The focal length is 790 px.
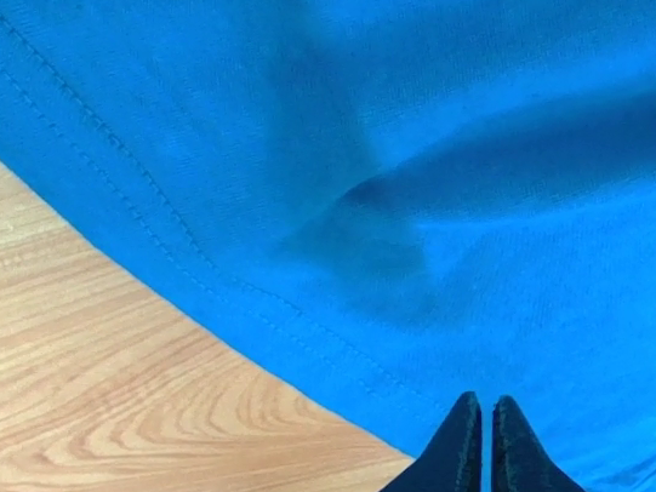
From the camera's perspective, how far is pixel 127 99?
147mm

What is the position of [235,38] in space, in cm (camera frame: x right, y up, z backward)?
(-1.4, 3.4, -13.8)

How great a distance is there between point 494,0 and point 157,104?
0.061 metres

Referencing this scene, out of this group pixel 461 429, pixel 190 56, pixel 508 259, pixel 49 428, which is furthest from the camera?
pixel 49 428

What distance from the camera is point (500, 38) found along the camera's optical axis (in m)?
0.134

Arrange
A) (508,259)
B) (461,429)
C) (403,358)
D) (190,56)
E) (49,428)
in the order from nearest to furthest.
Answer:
(461,429) < (190,56) < (508,259) < (403,358) < (49,428)

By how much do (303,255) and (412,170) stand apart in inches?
1.18

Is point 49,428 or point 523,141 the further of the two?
point 49,428

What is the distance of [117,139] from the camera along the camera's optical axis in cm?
15.2

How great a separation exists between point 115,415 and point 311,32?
115 millimetres

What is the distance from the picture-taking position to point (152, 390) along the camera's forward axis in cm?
20.0

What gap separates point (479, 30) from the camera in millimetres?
134

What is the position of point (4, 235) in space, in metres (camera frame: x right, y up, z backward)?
(-0.062, 0.001, -0.169)

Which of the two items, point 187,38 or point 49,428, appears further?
point 49,428

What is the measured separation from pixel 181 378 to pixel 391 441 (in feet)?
0.185

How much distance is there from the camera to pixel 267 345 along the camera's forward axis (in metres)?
0.186

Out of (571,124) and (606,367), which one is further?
(606,367)

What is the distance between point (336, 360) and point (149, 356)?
43 mm

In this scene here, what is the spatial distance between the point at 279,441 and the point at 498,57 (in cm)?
12.3

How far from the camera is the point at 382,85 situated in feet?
0.464

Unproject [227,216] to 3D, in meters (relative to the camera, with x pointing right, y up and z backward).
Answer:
(-0.018, 0.005, -0.161)

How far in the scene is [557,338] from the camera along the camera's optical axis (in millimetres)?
184

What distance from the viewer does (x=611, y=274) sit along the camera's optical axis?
0.557ft
